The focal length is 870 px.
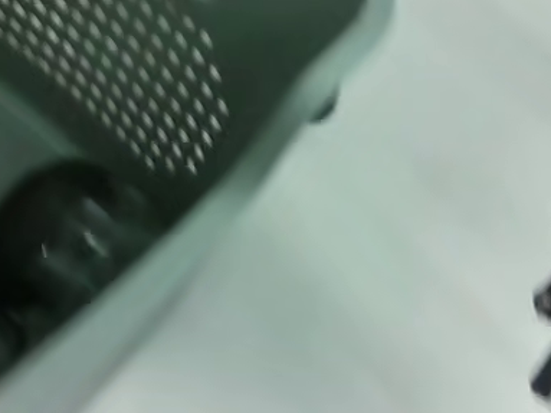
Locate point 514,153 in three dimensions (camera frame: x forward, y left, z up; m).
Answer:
(0.559, -0.148, 0.033)

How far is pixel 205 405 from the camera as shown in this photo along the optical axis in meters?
0.386

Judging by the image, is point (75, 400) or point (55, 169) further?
point (55, 169)

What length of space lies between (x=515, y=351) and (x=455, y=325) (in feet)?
0.115

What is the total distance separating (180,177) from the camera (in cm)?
39.5

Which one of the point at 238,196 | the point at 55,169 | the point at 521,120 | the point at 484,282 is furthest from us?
the point at 521,120

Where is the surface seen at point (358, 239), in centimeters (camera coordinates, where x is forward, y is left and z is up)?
(47.3, -4.5, -1.8)

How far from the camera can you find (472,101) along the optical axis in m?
0.572

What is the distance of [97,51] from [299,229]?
14.4 centimetres

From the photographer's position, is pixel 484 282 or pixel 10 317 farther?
pixel 484 282

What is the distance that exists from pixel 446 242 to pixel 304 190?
8.6 cm

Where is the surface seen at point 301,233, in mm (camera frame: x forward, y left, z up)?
(461, -14, -14)

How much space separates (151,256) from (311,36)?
11.8cm

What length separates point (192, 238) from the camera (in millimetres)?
241

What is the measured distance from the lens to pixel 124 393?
0.375 m

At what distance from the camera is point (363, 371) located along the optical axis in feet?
1.400

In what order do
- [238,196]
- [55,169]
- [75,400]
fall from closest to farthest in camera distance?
[238,196] → [75,400] → [55,169]

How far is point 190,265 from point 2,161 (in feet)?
0.692

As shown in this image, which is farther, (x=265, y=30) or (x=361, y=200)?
(x=361, y=200)

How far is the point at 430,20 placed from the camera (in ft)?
1.988

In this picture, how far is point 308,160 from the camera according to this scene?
1.617 ft

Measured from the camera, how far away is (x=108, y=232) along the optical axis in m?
0.342

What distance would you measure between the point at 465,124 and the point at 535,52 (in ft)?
0.357
